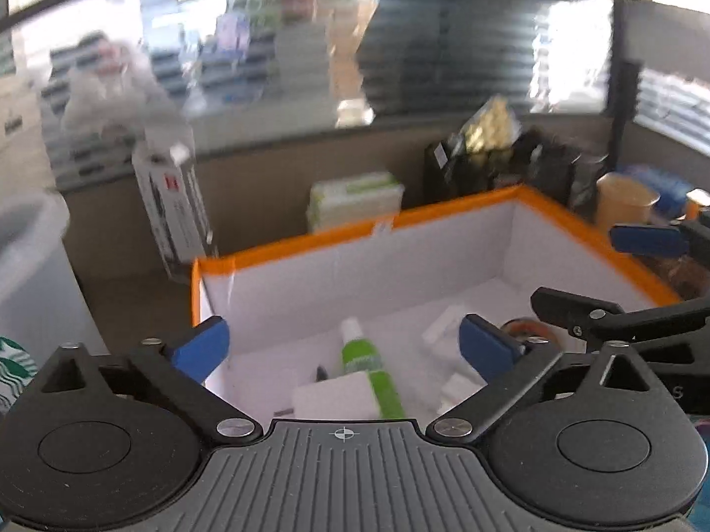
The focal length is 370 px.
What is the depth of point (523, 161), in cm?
43.5
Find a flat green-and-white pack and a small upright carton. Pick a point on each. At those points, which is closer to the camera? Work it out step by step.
Flat green-and-white pack: at (355, 202), depth ≈ 39.4 cm
Small upright carton: at (173, 204), depth ≈ 32.7 cm
Depths: 32.7 < 39.4
Closer: small upright carton
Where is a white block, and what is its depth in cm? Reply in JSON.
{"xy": [332, 401], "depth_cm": 22.3}
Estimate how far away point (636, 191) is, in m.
0.343
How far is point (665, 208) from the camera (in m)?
0.372
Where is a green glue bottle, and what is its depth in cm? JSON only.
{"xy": [370, 371], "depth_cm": 25.8}
